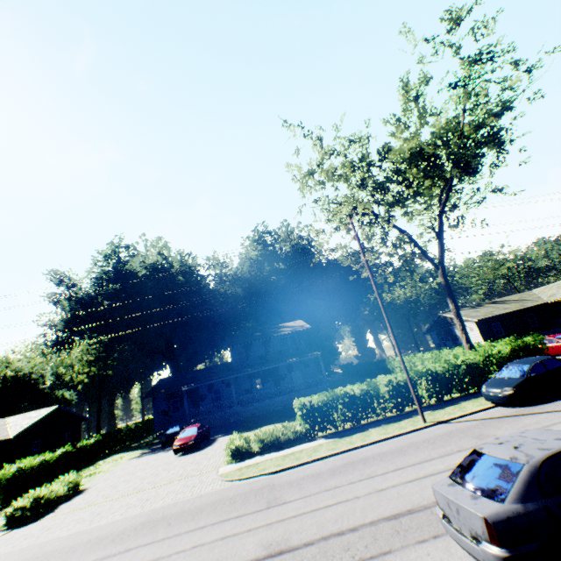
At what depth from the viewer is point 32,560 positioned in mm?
9734

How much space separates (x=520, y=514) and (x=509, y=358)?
17938 mm

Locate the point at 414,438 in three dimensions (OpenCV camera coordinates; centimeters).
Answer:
(583, 690, 1223)

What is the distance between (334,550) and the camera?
634 centimetres

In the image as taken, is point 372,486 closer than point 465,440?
Yes

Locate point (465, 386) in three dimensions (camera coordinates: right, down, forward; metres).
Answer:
(11.44, 6.52, 17.31)

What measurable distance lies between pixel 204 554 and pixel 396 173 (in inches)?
834

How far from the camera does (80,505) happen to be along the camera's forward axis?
15.1m

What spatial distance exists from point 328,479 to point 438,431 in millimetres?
5620

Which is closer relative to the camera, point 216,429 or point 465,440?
point 465,440

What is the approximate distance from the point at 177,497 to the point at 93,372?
57.8 metres

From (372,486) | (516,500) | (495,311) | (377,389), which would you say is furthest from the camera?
(495,311)

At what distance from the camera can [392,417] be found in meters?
16.3

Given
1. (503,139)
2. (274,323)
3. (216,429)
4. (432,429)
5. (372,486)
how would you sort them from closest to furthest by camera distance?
(372,486) → (432,429) → (503,139) → (216,429) → (274,323)

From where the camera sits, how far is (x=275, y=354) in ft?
119

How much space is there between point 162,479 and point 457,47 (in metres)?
31.4

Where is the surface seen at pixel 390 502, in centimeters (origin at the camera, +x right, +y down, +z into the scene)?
(301, 608, 767)

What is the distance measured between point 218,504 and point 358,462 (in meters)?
5.58

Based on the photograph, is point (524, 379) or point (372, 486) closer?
point (372, 486)

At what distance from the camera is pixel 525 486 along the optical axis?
4582 millimetres

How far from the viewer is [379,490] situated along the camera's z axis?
27.9 ft

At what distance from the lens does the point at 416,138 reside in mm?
16859

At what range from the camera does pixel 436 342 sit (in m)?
43.6
